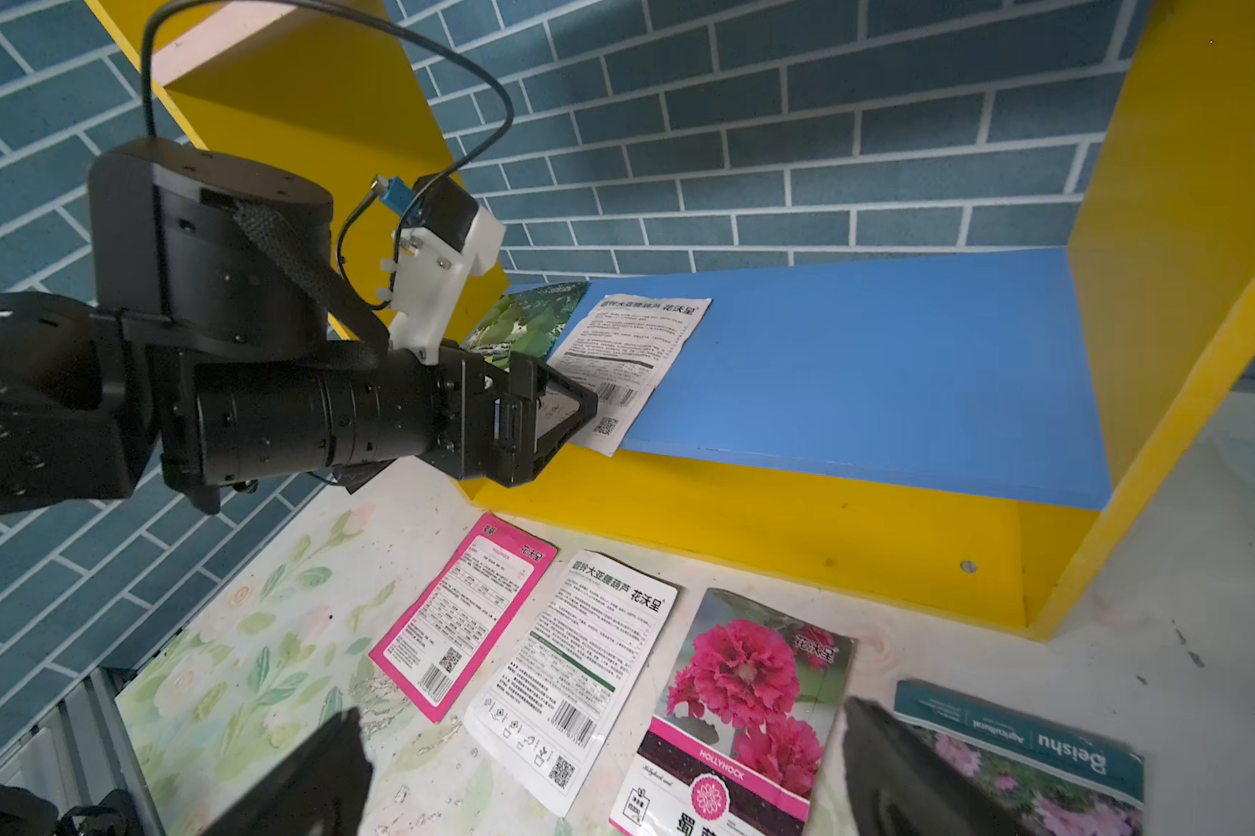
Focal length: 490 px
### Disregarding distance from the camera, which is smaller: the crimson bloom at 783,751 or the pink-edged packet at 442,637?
The crimson bloom

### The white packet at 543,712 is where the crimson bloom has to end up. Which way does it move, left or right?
Left

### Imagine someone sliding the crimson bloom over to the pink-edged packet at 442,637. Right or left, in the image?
Left

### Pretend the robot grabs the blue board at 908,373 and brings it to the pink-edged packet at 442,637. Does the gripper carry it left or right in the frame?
Left

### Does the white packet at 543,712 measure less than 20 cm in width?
Yes

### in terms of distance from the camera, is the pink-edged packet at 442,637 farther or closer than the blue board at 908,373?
Farther

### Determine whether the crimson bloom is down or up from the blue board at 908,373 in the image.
Down

